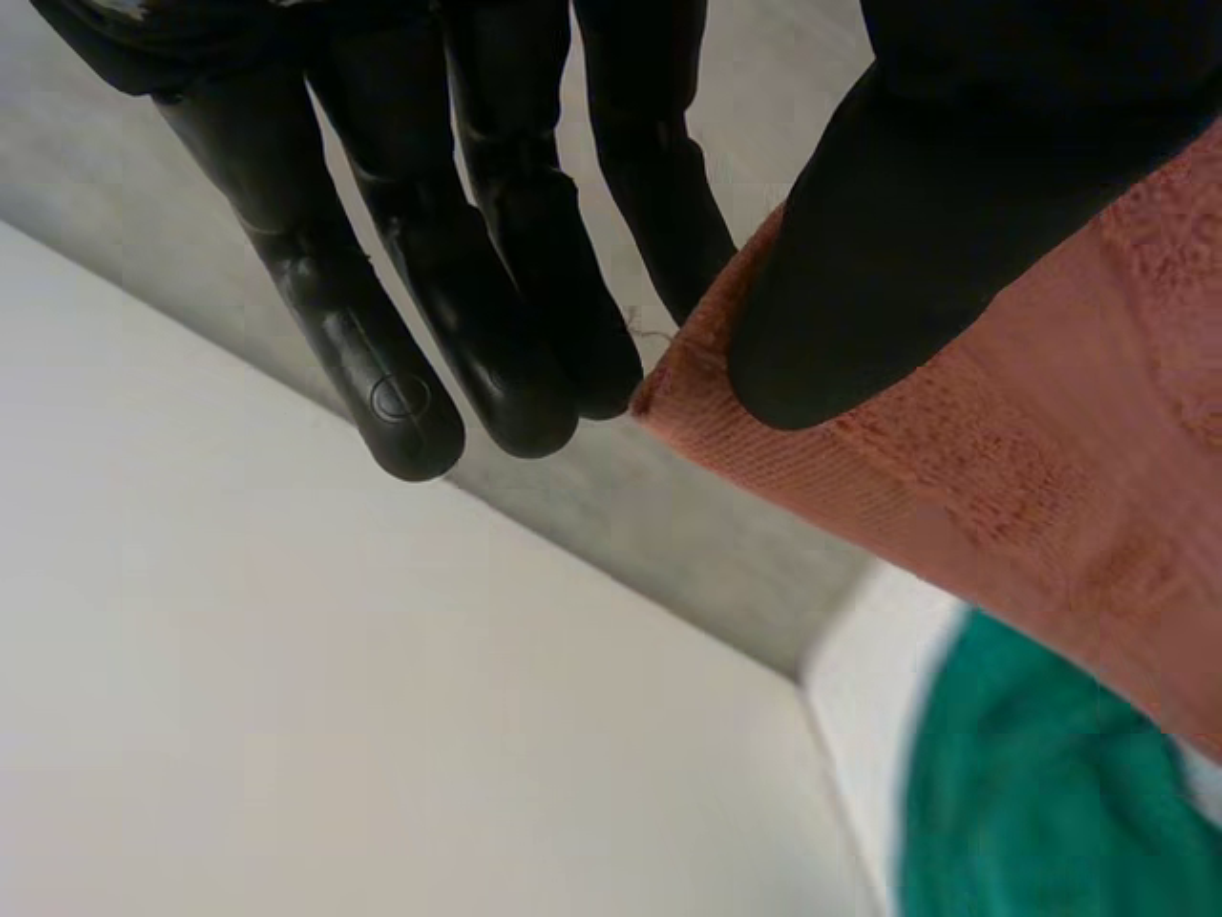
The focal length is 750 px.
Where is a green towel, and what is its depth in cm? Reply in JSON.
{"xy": [1051, 807], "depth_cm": 37.5}
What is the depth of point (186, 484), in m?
0.592
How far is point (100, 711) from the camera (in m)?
0.405
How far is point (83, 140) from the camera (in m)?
0.741
